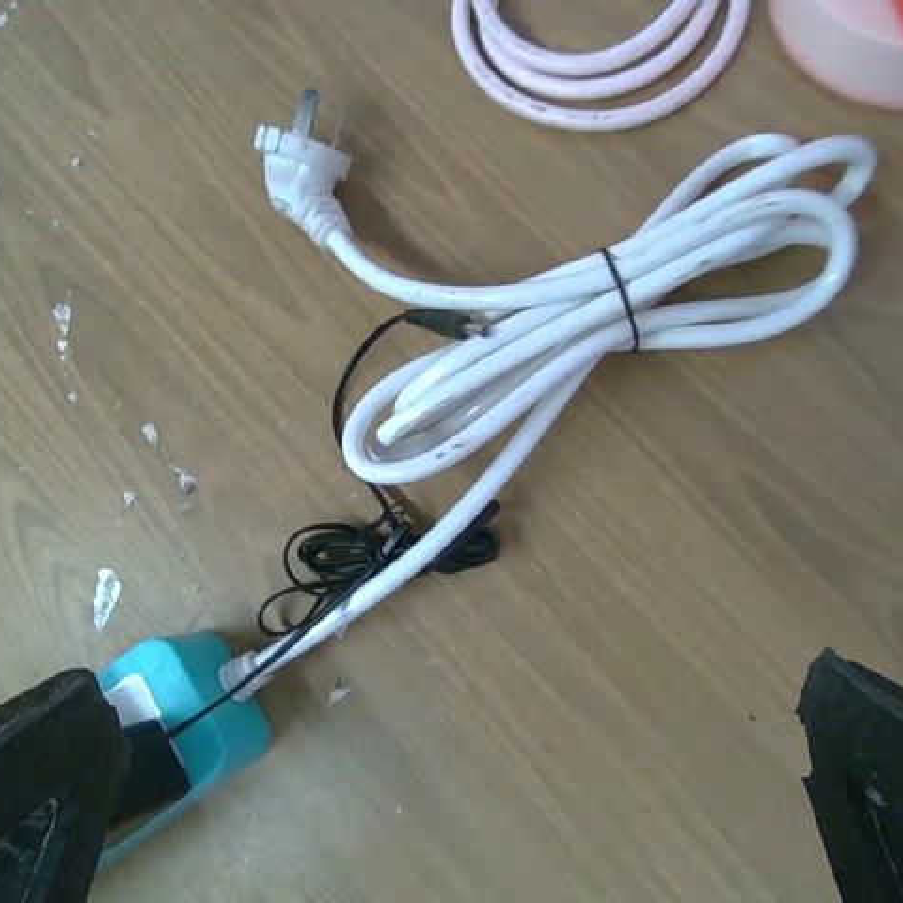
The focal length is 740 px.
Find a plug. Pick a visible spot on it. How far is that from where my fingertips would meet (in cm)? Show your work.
Where the fingertips would meet: pixel (462, 707), depth ≈ 9.6 cm
Plug: pixel (301, 168), depth ≈ 25.9 cm
Ahead = object depth − fingertip depth = 25.9 − 9.6 = 16.3 cm
Right of the fingertips ≈ -5.6 cm
Down from the fingertips ≈ -13.4 cm
Total distance = √(ahead² + right² + down²) = √(16.3² + (-5.6)² + (-13.4)²) = 21.8 cm
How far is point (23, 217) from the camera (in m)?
0.31
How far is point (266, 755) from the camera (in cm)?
24.9
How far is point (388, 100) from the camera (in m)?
0.29
